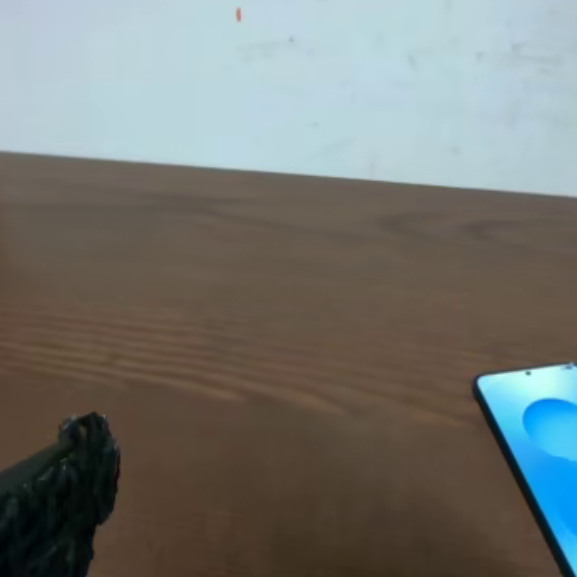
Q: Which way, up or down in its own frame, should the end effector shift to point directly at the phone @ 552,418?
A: down
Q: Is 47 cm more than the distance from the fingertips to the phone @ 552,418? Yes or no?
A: yes
